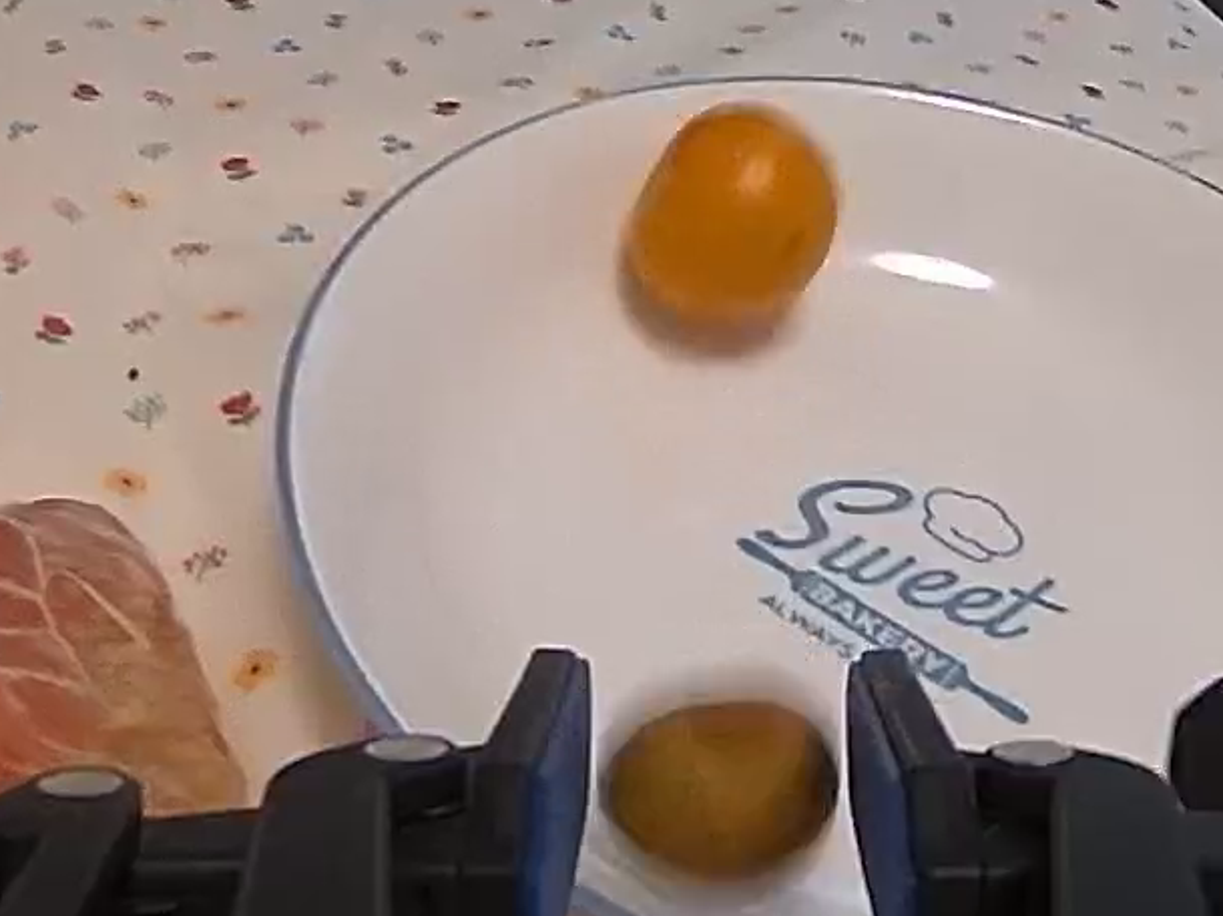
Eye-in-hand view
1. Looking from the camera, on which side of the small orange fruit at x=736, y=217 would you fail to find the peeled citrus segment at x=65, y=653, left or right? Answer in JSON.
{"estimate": "right"}
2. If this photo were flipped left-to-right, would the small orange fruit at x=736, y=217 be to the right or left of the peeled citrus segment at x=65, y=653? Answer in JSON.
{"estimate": "left"}
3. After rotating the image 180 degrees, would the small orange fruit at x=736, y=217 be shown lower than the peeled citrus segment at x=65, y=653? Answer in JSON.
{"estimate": "yes"}
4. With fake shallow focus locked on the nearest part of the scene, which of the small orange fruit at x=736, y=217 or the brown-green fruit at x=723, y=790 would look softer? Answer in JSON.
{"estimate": "the small orange fruit"}
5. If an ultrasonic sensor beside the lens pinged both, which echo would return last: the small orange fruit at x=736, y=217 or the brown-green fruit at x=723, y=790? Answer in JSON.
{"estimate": "the small orange fruit"}
